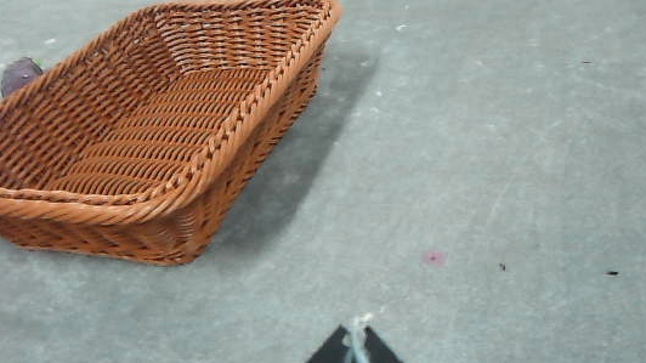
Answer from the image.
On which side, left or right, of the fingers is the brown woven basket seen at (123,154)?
Left
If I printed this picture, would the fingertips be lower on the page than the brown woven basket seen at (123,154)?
Yes
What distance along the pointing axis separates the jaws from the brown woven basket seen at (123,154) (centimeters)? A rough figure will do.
28 cm
